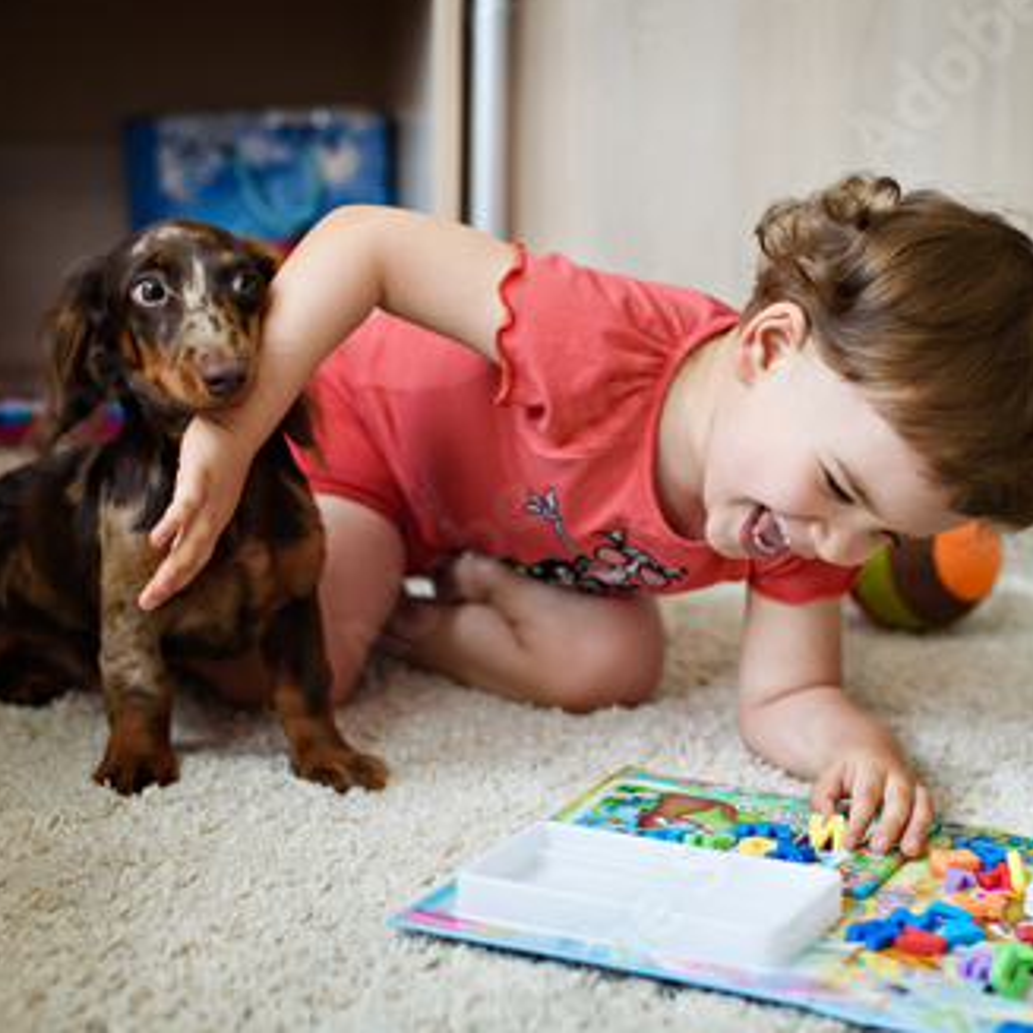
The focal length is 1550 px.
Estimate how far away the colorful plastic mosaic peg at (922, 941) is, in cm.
70.0
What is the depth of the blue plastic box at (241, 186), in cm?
171.8
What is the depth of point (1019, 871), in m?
0.77
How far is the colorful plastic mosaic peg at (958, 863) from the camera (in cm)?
79.4
